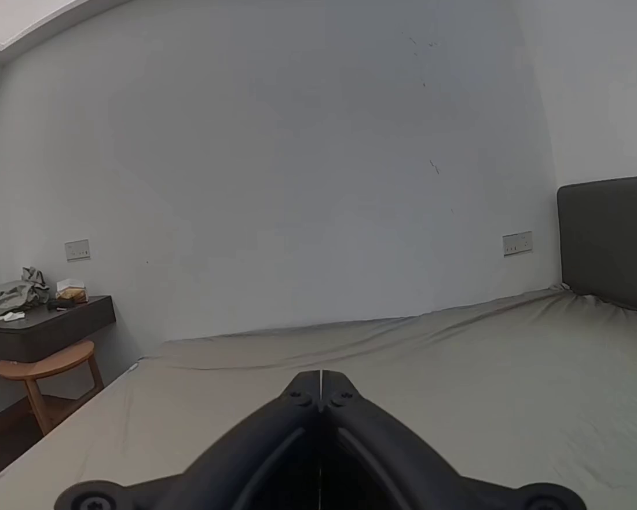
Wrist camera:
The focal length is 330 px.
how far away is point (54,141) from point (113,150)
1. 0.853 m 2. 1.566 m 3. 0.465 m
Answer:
3.
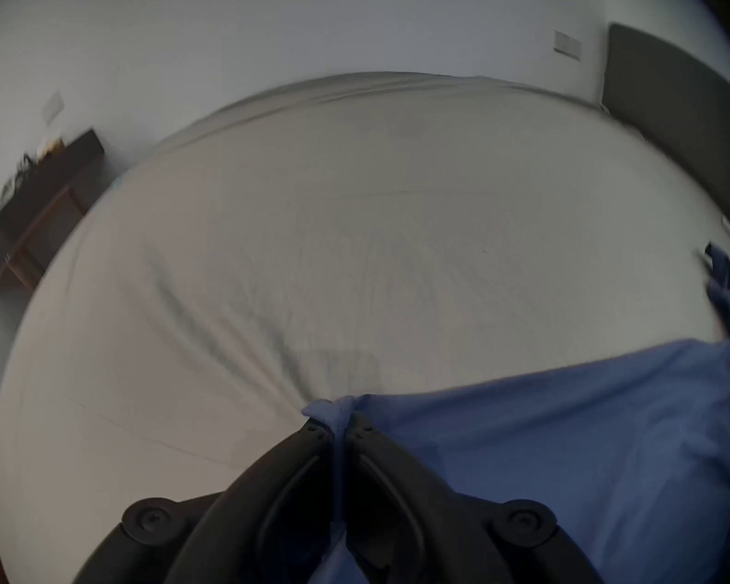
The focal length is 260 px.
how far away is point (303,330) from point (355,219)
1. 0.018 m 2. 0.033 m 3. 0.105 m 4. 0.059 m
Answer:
3.
